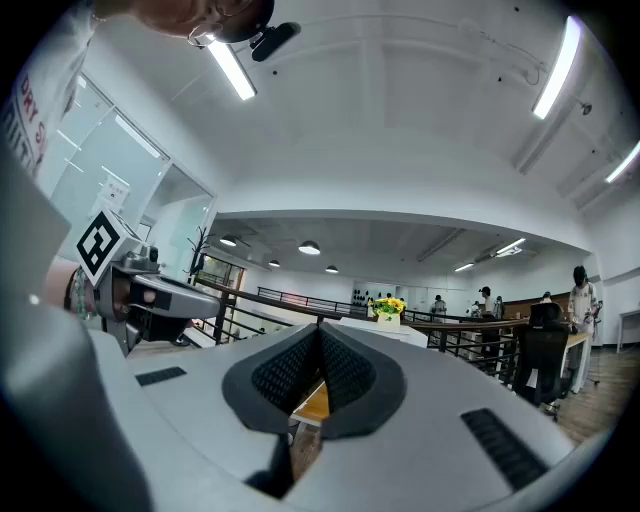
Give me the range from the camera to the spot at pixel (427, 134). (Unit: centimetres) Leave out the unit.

176.7

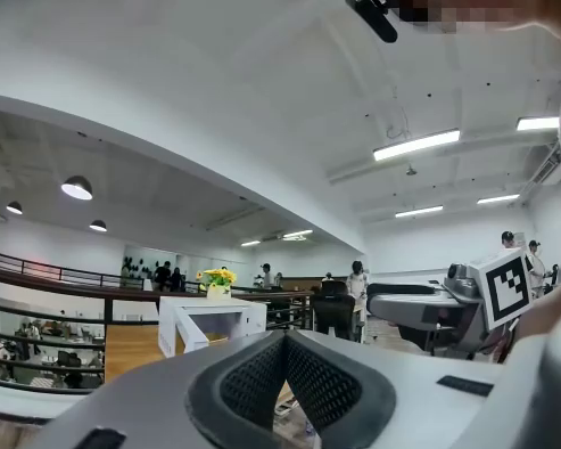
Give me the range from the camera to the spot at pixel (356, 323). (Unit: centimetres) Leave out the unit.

173.9

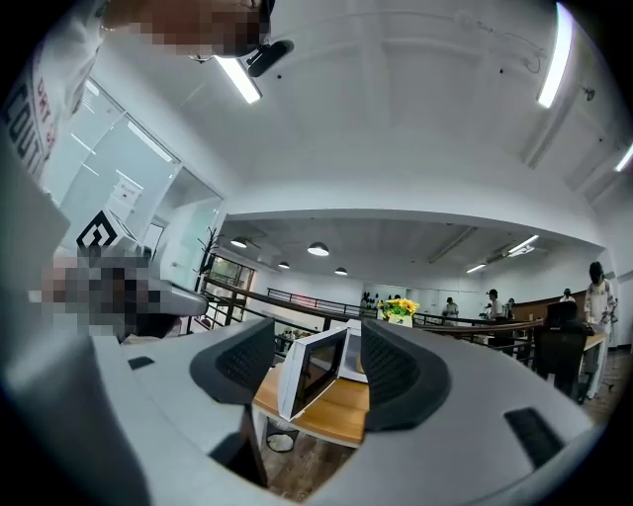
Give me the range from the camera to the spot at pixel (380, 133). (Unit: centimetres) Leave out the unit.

194.6

